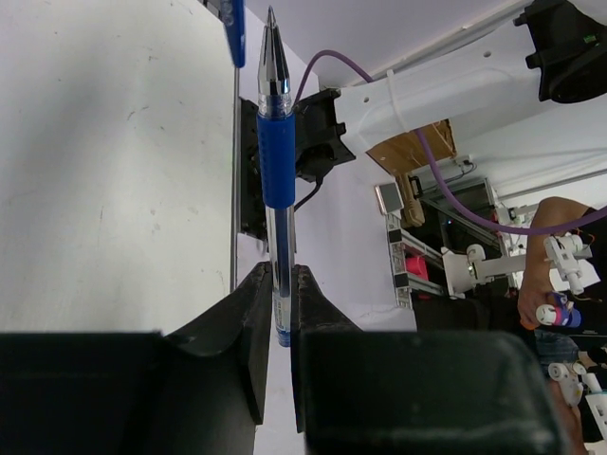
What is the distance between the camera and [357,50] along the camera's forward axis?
71.3cm

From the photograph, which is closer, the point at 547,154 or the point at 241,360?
the point at 241,360

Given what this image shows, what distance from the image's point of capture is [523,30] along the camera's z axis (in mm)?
337

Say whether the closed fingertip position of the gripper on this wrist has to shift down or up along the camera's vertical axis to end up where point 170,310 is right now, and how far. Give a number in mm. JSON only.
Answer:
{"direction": "down", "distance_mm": 60}

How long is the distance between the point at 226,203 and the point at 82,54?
0.208m

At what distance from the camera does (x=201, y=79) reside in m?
0.477

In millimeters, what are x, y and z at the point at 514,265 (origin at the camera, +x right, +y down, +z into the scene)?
(598, 95, 1013)

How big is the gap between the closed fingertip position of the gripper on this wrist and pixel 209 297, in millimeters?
275

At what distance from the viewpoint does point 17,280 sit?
0.265 meters

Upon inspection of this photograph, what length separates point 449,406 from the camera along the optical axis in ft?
0.099

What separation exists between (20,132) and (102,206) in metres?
0.082

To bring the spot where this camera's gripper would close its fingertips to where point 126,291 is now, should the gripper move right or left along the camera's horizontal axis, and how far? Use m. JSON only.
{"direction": "left", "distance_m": 0.145}

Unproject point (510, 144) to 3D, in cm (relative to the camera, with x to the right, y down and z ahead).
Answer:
(139.9, -56.5, 240.9)

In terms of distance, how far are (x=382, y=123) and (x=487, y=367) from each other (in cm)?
39.7

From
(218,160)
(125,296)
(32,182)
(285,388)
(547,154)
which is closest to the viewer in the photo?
(285,388)

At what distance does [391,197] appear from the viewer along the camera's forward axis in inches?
36.74

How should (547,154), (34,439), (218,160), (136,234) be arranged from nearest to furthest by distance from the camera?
1. (34,439)
2. (136,234)
3. (218,160)
4. (547,154)

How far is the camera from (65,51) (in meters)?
0.336

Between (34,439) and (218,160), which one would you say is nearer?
(34,439)

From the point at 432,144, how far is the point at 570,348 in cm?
60.0

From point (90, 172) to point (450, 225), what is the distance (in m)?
2.989

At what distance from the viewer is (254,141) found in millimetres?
521

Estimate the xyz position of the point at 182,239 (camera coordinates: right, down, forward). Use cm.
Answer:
(-12.0, 0.9, 39.3)

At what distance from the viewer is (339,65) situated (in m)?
0.745

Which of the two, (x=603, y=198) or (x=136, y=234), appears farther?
(x=603, y=198)

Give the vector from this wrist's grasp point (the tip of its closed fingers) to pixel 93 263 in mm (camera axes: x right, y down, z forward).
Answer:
(-165, 10, 162)

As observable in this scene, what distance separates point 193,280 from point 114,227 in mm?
96
